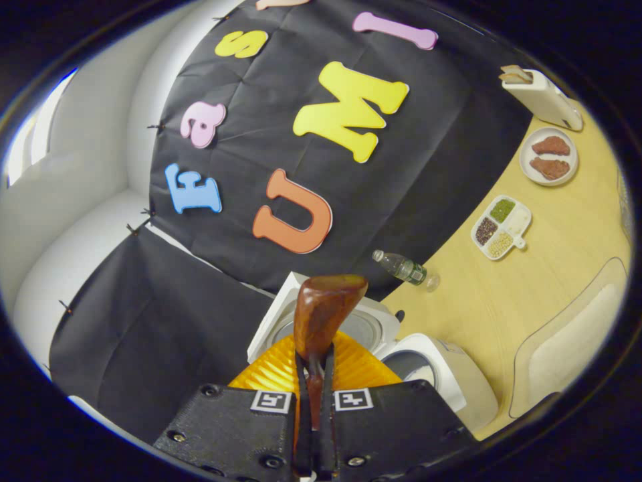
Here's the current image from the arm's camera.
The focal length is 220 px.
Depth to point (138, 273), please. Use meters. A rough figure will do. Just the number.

0.81

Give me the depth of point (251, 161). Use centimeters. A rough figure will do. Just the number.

70

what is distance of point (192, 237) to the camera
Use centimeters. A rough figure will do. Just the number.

92

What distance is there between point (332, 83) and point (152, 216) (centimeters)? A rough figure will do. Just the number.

116

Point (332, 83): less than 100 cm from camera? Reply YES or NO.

YES

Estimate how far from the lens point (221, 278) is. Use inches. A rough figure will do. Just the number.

32

